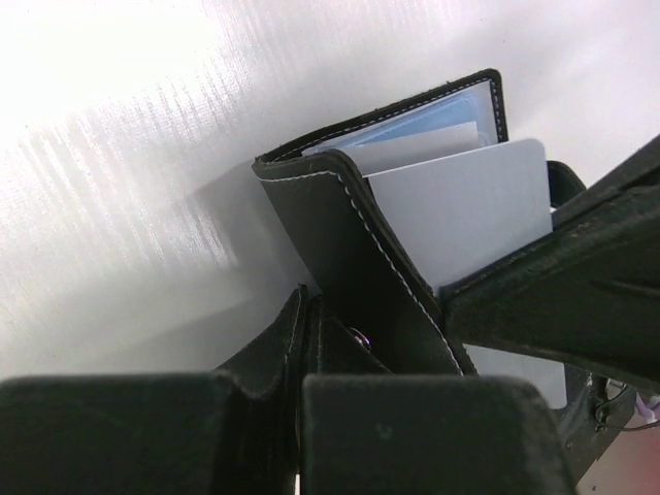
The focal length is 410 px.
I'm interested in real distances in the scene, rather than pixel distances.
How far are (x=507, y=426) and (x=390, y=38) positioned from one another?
0.152 meters

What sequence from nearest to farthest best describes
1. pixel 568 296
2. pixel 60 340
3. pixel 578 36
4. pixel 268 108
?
pixel 568 296 → pixel 60 340 → pixel 268 108 → pixel 578 36

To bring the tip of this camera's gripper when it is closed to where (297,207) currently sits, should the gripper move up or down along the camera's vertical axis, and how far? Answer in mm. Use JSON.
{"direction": "up", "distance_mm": 30}

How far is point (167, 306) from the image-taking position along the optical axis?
4.87 inches

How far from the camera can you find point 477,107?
141mm

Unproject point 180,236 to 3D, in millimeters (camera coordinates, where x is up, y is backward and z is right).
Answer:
(5, -122, -46)

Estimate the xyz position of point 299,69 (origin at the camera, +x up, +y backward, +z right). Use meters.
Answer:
(0.061, -0.133, -0.011)

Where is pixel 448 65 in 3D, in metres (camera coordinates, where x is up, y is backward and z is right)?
(0.078, -0.168, 0.048)

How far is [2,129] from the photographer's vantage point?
0.095 meters

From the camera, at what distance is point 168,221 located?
4.70 inches

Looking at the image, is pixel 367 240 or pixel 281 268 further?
pixel 281 268

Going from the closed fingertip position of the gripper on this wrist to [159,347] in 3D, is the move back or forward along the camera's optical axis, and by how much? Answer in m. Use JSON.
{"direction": "back", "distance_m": 0.024}

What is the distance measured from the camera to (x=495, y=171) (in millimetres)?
84

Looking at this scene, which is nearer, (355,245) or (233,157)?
(355,245)

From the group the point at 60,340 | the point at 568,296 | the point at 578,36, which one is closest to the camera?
the point at 568,296

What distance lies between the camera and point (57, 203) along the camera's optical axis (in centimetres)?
10.4

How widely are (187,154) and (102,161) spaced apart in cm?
2.2

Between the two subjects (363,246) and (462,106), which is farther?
(462,106)

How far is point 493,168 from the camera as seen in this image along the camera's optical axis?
83 mm

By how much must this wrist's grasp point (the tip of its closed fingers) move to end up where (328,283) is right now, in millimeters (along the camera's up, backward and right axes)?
(10, 27, 5)

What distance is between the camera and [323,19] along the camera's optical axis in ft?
0.441

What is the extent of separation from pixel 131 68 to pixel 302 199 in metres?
0.059

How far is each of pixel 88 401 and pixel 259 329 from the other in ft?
0.365

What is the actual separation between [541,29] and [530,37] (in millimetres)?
10

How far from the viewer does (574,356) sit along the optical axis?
0.094m

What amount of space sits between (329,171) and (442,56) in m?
0.110

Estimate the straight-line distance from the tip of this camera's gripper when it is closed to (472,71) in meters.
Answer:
0.123
